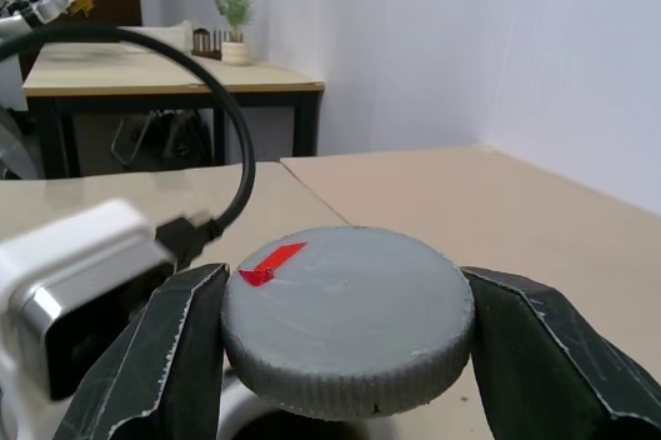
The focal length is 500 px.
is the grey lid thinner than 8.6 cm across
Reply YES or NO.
YES
